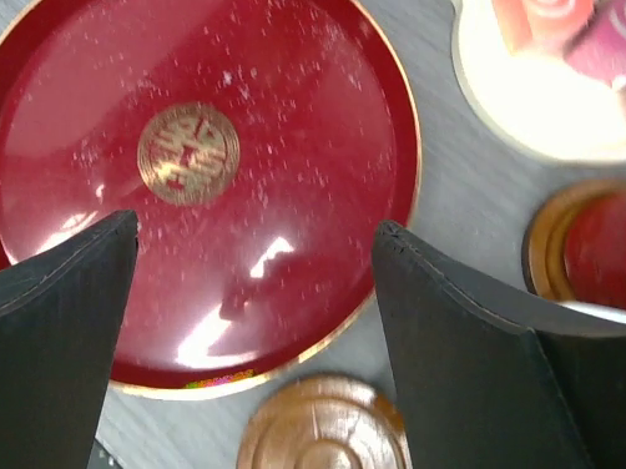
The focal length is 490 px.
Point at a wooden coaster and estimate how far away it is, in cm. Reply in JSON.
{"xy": [328, 422], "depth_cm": 29.0}
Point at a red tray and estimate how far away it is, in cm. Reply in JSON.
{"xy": [198, 85], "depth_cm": 34.3}
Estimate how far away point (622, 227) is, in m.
0.249
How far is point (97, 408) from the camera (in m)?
0.117
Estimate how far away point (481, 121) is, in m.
0.330
